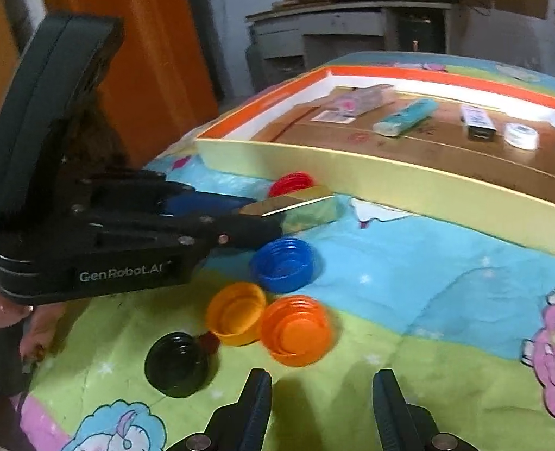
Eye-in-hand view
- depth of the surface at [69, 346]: 18 cm
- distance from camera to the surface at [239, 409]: 9 cm
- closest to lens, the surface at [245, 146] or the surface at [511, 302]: the surface at [511, 302]
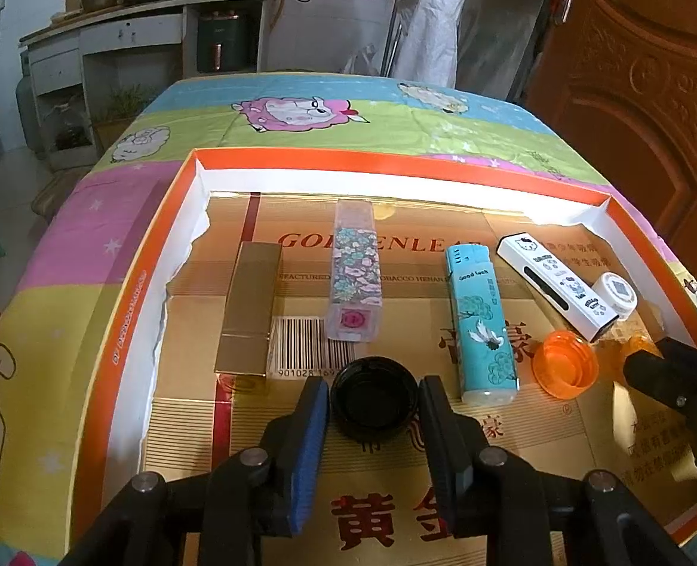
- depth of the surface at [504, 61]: 112 cm
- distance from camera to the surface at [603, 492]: 5 cm
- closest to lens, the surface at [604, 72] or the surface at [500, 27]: the surface at [604, 72]
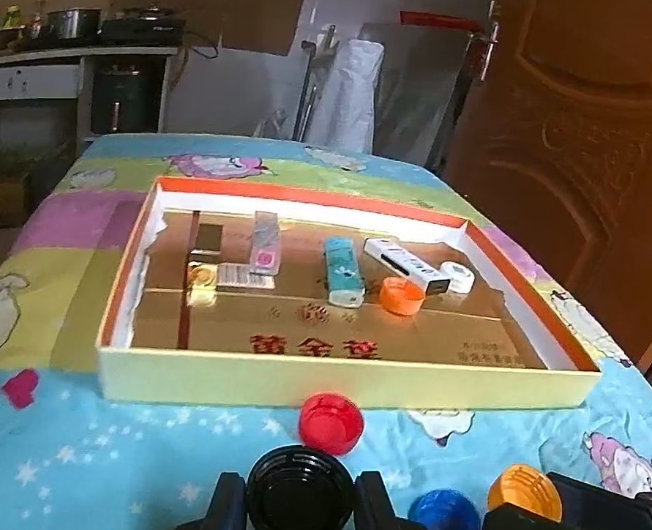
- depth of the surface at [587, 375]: 25 cm
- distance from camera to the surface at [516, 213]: 95 cm
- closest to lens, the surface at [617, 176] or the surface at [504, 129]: the surface at [617, 176]
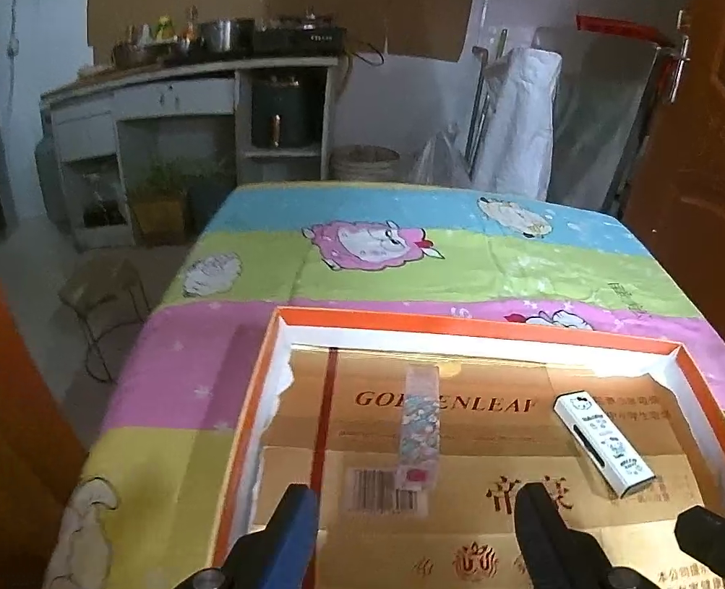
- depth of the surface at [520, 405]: 26 cm
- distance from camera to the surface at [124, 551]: 17 cm
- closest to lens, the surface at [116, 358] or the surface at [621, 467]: the surface at [621, 467]
